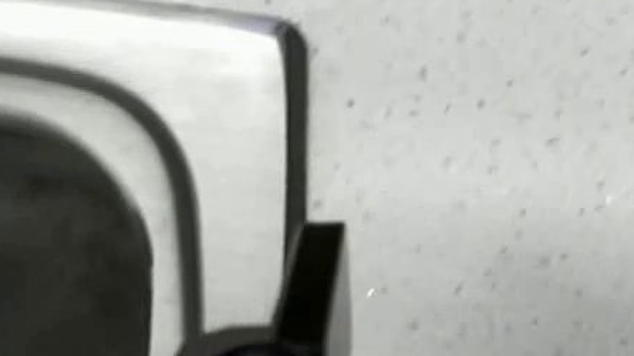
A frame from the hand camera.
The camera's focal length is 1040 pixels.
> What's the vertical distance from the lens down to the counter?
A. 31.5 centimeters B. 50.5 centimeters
A
